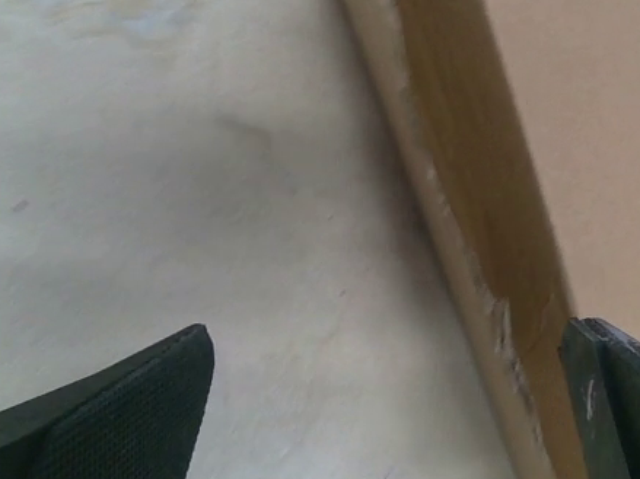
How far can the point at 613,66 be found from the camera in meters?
0.174

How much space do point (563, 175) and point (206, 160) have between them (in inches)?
3.98

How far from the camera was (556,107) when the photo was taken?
0.164m

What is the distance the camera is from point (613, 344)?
0.119 metres

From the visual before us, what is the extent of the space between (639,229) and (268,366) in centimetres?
12.2

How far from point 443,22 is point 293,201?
72 millimetres

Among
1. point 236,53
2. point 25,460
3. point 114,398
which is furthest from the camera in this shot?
point 236,53

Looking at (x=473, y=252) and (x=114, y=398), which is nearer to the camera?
(x=114, y=398)

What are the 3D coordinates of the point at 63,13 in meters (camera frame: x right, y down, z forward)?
(-0.064, -0.057, 0.170)

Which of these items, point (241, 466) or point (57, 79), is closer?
point (57, 79)

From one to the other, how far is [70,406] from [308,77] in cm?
12.9

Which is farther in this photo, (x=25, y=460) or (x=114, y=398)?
(x=114, y=398)

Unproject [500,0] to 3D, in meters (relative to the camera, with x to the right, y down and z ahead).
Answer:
(0.046, -0.061, 0.154)

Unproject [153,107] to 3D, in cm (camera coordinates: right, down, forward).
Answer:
(-4.4, -3.6, 18.0)

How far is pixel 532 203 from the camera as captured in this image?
0.538 ft

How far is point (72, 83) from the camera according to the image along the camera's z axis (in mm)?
171

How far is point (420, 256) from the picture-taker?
22.0cm

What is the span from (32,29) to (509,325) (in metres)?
0.150

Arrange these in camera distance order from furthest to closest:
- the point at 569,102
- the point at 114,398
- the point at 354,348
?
the point at 354,348, the point at 569,102, the point at 114,398

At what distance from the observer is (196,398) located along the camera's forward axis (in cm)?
14.0

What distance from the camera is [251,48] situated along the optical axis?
0.191 metres

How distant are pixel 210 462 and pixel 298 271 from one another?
0.061 metres

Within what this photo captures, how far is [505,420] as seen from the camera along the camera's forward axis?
231 millimetres
